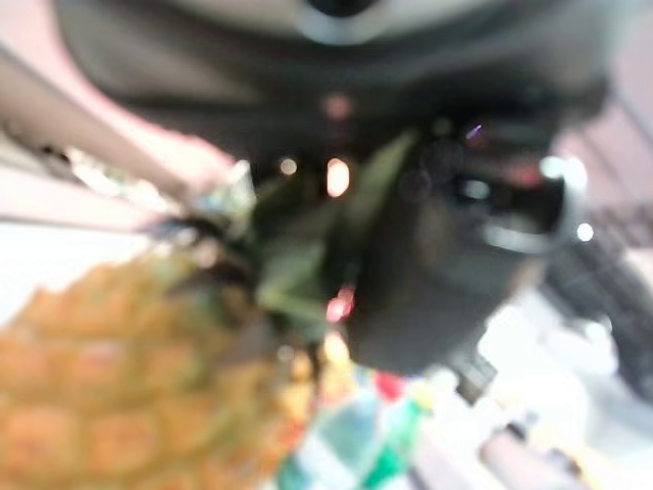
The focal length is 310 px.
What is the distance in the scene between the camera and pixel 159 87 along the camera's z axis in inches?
1.92

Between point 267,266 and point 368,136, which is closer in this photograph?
point 368,136

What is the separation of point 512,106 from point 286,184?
68 millimetres

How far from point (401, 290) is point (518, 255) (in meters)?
0.025

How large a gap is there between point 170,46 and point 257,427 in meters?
0.086

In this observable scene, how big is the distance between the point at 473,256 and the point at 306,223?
0.061 metres

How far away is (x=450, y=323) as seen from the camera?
66 mm

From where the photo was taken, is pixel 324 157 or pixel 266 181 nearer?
pixel 324 157

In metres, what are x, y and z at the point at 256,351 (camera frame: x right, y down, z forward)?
(-0.027, 0.030, 0.098)

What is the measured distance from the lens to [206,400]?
0.289ft

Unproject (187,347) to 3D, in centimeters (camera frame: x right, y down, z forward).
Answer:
(-4.7, 2.8, 9.4)

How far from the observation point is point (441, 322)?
0.066m

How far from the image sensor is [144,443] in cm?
8.0

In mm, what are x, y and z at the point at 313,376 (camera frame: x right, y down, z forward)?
(-10, 41, 106)

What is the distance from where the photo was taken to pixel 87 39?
0.040 metres

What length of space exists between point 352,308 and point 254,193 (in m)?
0.050

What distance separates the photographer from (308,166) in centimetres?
9.4

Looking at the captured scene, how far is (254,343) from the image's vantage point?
3.90 inches

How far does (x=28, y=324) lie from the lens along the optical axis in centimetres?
8.9

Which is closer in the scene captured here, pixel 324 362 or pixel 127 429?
pixel 127 429

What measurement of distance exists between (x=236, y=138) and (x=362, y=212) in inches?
1.37
